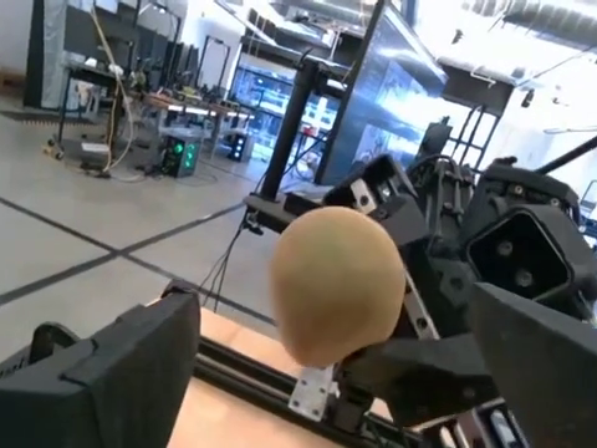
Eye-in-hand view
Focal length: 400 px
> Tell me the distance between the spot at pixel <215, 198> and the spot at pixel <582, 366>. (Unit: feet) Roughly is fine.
15
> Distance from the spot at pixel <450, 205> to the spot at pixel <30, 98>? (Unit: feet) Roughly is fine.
22
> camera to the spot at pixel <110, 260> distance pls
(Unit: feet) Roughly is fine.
8
